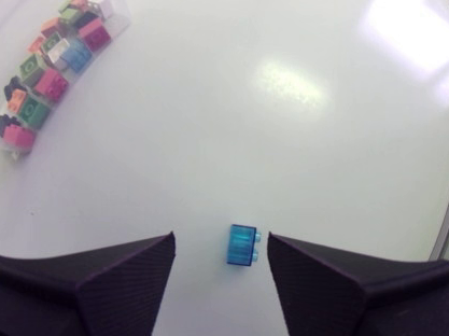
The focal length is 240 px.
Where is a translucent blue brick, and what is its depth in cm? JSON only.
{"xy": [246, 236], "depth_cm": 18.5}
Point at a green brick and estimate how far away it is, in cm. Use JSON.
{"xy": [34, 111], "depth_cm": 21.4}
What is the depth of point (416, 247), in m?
0.199
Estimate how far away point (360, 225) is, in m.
0.208
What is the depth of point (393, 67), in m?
0.237
